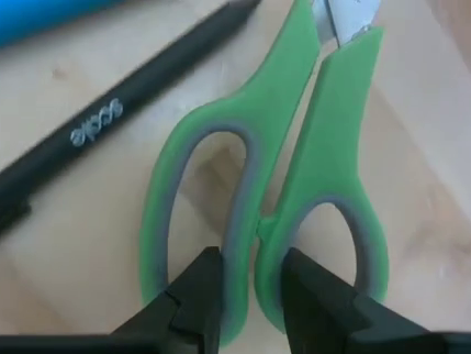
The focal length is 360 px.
<question>If this photo were printed on thin paper and viewed through the back against a light, would the green scissors seen at (x=320, y=156) appear to the right or left of the black pen seen at (x=70, y=148)?
(1) right
(2) left</question>
<answer>(2)</answer>
<question>Would it be a mistake to describe the green scissors seen at (x=320, y=156) as being to the right of the black pen seen at (x=70, y=148) in this photo?
(1) yes
(2) no</question>
<answer>(2)</answer>
